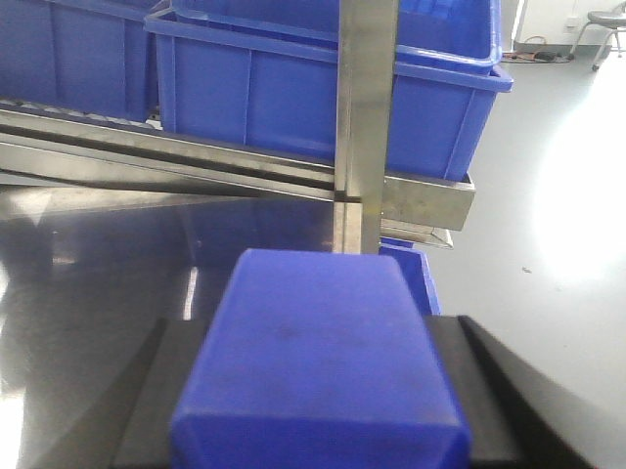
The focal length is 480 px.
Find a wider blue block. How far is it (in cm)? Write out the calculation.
Position in the image: (318, 373)
Endpoints: (197, 359), (437, 359)
Size in pixels = 437 − 197 = 240 px
Real size ≈ 4.0 cm
Depth = focal length × real size / size in pixels = 480 × 4.0 / 240 = 8.0 cm
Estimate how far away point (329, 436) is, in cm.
6.9
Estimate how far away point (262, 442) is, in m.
0.069
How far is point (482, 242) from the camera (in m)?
1.846
